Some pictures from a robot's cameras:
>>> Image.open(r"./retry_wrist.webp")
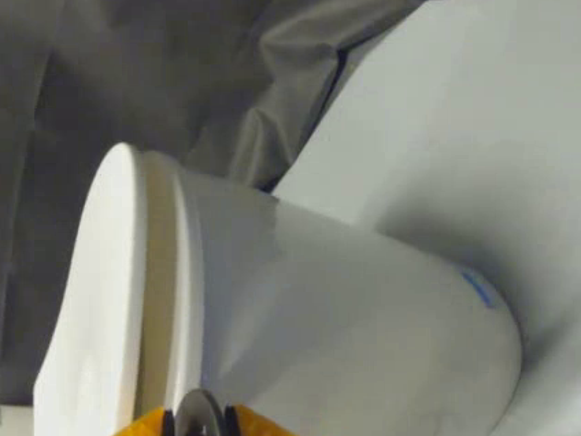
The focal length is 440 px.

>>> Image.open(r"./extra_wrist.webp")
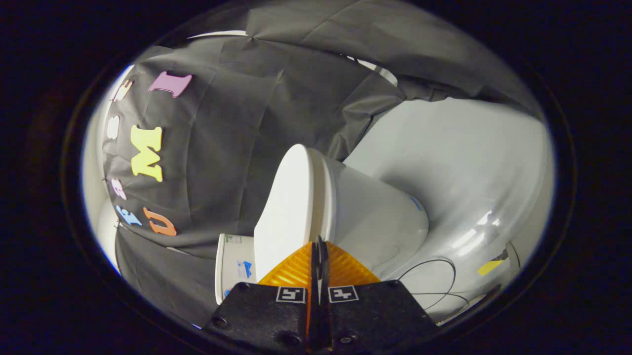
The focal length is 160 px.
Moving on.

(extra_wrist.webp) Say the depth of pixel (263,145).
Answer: 34.7 inches
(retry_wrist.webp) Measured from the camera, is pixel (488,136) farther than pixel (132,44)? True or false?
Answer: False
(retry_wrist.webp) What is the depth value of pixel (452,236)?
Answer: 22.6 inches
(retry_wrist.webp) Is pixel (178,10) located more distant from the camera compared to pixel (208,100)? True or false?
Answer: False
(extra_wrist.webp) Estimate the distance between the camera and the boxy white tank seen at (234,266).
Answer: 15.7 inches
